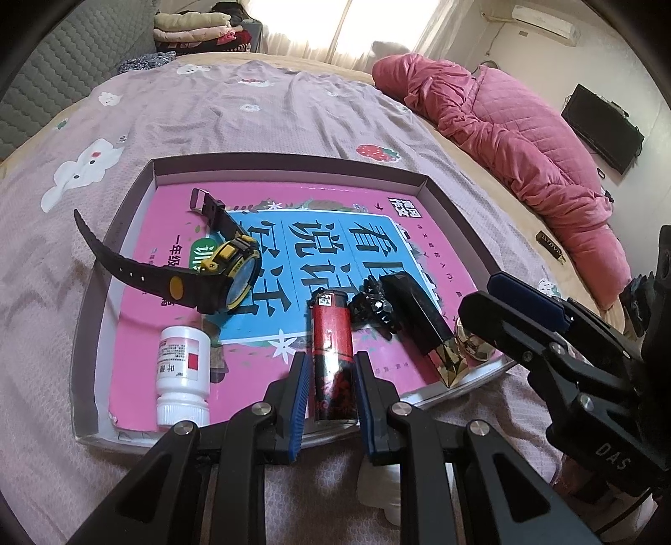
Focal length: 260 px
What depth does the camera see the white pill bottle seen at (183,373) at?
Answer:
It's 0.093 m away.
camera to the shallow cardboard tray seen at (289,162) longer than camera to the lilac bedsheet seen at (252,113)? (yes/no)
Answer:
no
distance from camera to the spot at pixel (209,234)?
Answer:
Approximately 0.174 m.
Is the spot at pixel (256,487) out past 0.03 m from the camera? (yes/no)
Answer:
yes
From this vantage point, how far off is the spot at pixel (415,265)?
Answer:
Somewhere near 0.213 m.
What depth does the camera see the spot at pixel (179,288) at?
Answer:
0.108 m, roughly.
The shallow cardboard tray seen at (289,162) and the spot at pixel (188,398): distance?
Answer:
It comes to 0.217 m.
